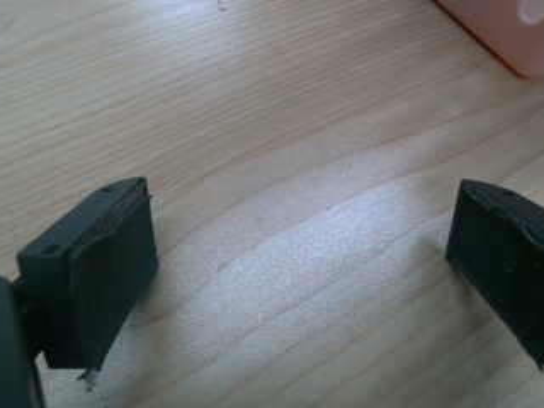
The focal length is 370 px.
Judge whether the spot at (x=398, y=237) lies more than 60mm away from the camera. Yes.
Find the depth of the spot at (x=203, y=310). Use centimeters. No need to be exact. Approx. 10cm.
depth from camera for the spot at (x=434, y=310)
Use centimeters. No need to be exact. Approx. 10cm.
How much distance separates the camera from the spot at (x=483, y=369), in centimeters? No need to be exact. Approx. 9cm.
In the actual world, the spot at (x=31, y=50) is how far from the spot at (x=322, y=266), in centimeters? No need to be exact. Approx. 13cm.
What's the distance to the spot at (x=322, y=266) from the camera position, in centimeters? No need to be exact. Approx. 10cm.
